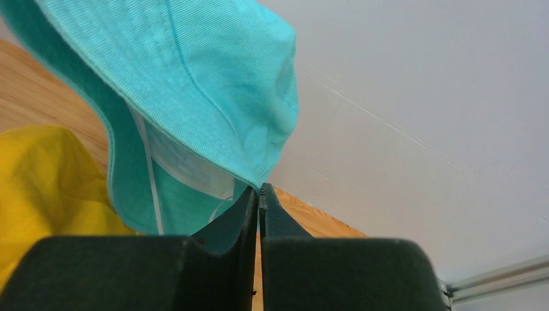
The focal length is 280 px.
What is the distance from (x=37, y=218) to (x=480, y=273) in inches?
28.88

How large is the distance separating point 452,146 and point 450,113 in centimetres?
5.7

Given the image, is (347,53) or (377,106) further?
(377,106)

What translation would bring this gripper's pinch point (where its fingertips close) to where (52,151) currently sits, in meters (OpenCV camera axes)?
(-0.116, -0.020, 0.004)

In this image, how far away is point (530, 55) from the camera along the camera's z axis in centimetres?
30.5

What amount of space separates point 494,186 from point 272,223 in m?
0.480

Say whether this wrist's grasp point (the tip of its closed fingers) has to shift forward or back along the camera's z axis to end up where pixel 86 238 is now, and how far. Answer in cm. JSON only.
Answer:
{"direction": "back", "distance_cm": 11.5}

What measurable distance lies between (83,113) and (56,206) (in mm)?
389

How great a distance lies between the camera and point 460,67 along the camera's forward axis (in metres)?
0.330

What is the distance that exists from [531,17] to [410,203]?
1.011ft

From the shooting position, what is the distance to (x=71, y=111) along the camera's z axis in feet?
1.478

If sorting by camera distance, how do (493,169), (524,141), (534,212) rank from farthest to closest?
(534,212)
(493,169)
(524,141)

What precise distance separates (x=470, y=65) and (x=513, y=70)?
1.80 inches

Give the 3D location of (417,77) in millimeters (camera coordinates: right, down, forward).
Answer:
(184, -96, 350)

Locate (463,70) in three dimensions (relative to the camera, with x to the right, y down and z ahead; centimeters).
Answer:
(23.1, -9.9, 33.2)

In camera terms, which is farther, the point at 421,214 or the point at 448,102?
the point at 421,214

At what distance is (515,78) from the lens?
32.4 cm

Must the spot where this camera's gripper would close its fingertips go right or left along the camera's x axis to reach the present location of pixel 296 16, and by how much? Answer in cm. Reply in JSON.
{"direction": "right", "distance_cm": 3.6}

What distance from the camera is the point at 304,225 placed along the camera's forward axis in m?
0.524

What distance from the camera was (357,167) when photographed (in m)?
0.467

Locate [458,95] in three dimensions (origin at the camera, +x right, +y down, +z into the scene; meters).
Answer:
(0.237, -0.074, 0.352)

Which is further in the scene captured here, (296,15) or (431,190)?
(431,190)

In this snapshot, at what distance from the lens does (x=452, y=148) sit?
40.1 centimetres

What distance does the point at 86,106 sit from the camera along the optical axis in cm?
46.8

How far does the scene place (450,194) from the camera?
0.457 metres

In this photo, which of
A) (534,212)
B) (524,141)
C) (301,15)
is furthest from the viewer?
(534,212)

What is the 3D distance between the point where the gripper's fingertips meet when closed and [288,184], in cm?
39.2
